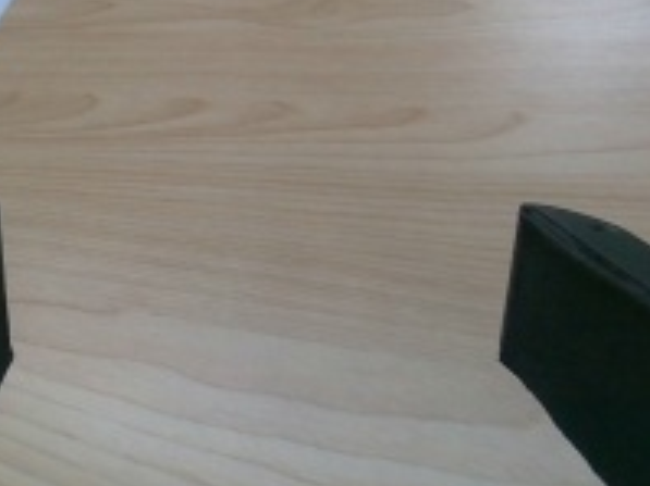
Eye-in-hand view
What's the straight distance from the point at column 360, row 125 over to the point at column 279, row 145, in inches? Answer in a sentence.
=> The direct distance between the point at column 360, row 125 and the point at column 279, row 145 works out to 1.2 in.
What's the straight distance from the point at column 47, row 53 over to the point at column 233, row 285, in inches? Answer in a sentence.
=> The direct distance between the point at column 47, row 53 and the point at column 233, row 285 works out to 6.4 in.
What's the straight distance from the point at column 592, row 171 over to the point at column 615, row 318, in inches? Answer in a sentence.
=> The direct distance between the point at column 592, row 171 and the point at column 615, row 318 works out to 6.7 in.
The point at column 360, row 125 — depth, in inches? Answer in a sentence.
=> The estimated depth of the point at column 360, row 125 from the camera is 10.3 in.
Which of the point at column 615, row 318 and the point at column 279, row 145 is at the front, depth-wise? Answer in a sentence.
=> Between the point at column 615, row 318 and the point at column 279, row 145, the one that comes first in depth is the point at column 615, row 318.
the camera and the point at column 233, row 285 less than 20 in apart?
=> Yes.
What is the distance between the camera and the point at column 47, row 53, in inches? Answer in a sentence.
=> The range from the camera to the point at column 47, row 53 is 12.3 in.
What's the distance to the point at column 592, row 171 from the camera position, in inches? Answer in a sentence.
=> The point at column 592, row 171 sits 9.5 in from the camera.
